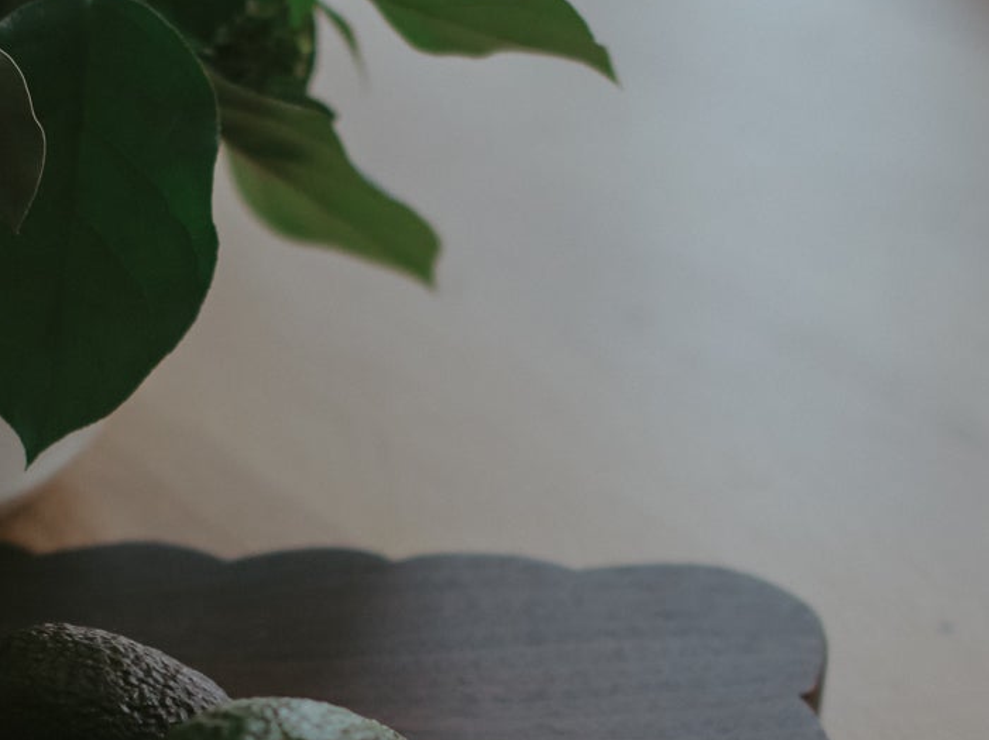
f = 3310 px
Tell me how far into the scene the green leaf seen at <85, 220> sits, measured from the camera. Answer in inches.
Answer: Estimated at 35.5 in.
